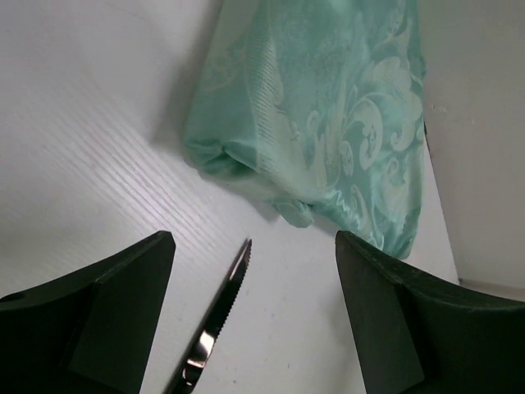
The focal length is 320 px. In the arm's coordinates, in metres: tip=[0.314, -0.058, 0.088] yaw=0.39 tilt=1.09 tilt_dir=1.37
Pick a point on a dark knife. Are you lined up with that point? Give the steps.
Dark knife: pixel (195, 357)
Where the gripper would land if lowered straight down: (162, 221)
Gap right in the picture ~ 0.023 m
Gap up in the picture ~ -0.100 m
Picture right, in the arm's axes = (cos(yaw), sin(yaw)) = (cos(0.39), sin(0.39)) = (0.925, 0.380)
Picture up, in the arm's axes = (-sin(yaw), cos(yaw)) = (-0.380, 0.925)
Move = gap right * picture right + gap up * picture up = 0.023 * (0.925, 0.380) + (-0.100) * (-0.380, 0.925) = (0.059, -0.084) m
Goal = tip + move = (0.314, -0.058) + (0.059, -0.084) = (0.373, -0.142) m
Distance to move = sqrt(0.059**2 + (-0.084)**2) = 0.103 m
Lined up (within 0.02 m)? 0.103 >= 0.02, so no
